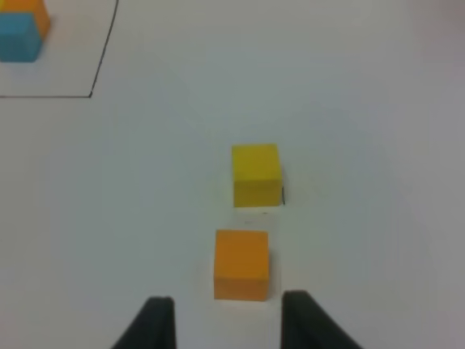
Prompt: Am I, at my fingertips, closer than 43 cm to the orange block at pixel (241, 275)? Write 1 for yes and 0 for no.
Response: 1

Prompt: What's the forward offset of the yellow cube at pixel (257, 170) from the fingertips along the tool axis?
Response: 29.0 cm.

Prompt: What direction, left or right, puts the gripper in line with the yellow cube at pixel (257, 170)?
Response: Right.

